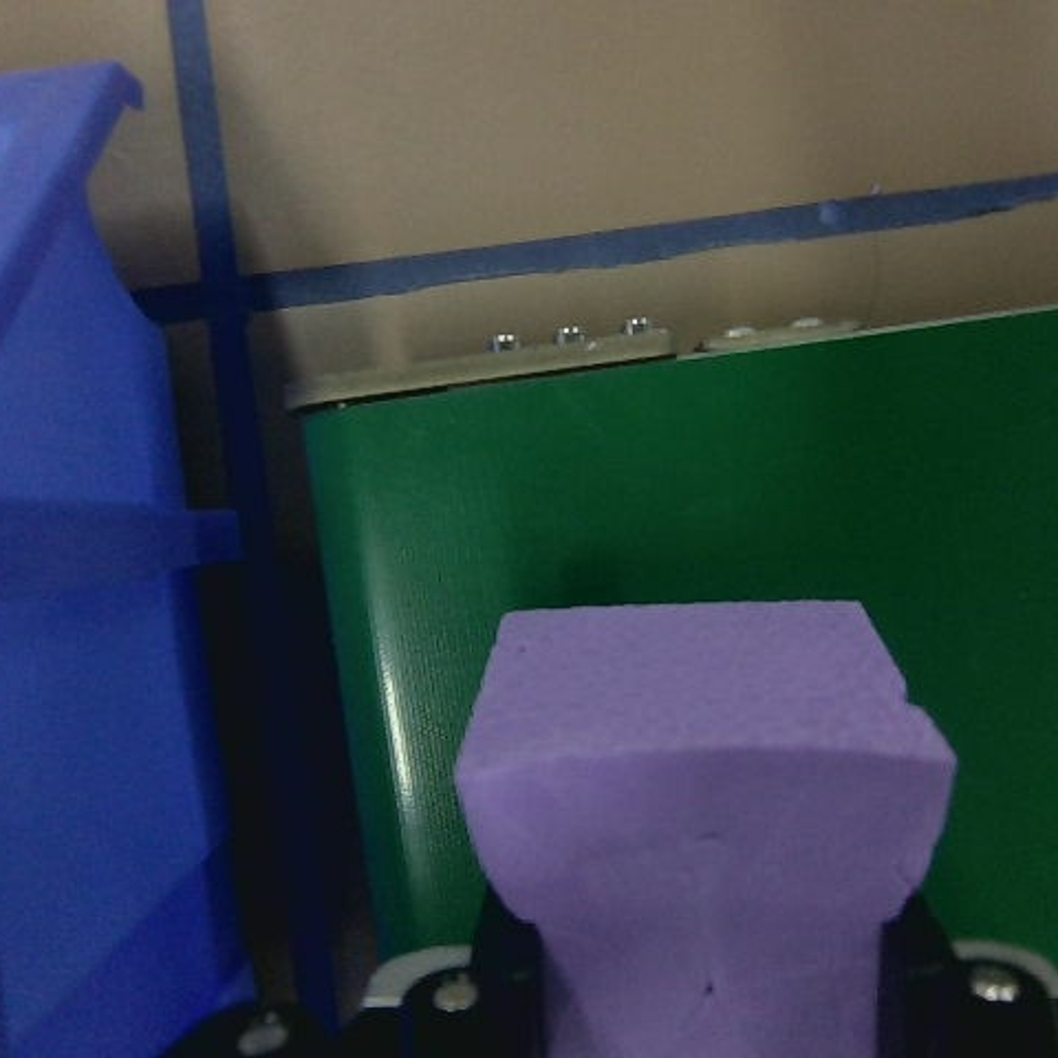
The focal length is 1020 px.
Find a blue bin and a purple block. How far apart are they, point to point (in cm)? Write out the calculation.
Blue bin: pixel (65, 838), depth ≈ 17.4 cm
Purple block: pixel (706, 787), depth ≈ 12.9 cm
Difference across the image ≈ 10.7 cm
Depth difference = 17.4 − 12.9 = 4.5 cm
Distance = √(difference across the image² + depth difference²) = √(10.7² + 4.5²) = 11.6 cm
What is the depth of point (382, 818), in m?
0.21
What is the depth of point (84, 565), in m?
0.19
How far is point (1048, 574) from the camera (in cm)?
21.0
